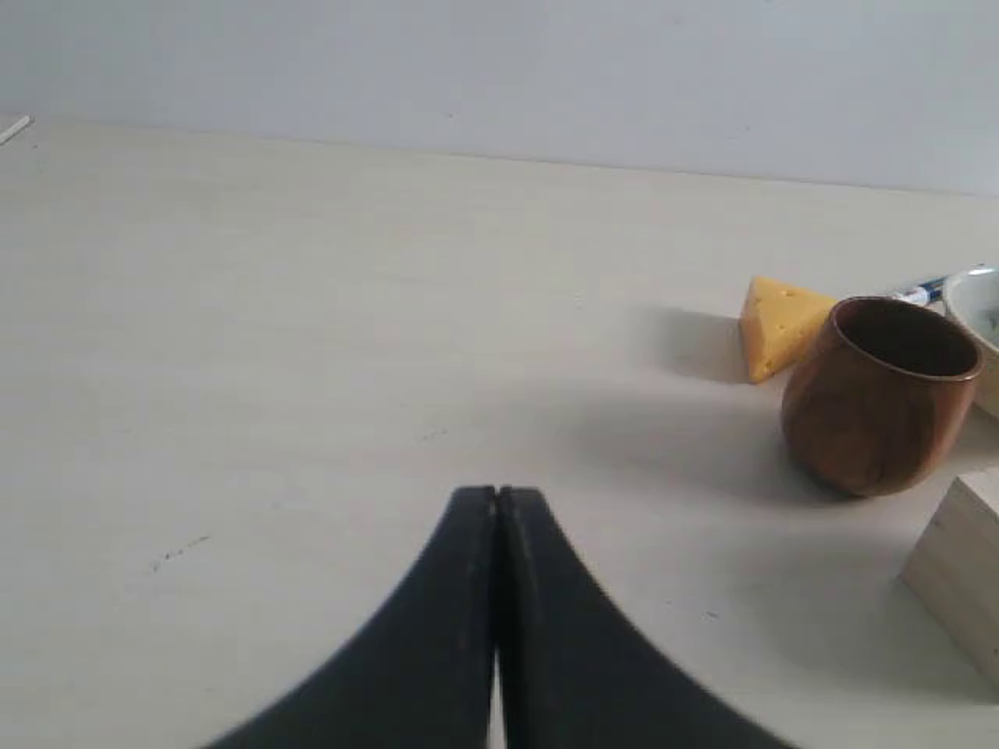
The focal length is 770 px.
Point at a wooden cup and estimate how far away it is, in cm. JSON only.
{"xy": [882, 395], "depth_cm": 33.1}
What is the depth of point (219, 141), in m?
0.662
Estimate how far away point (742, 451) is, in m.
0.390
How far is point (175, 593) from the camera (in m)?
0.303
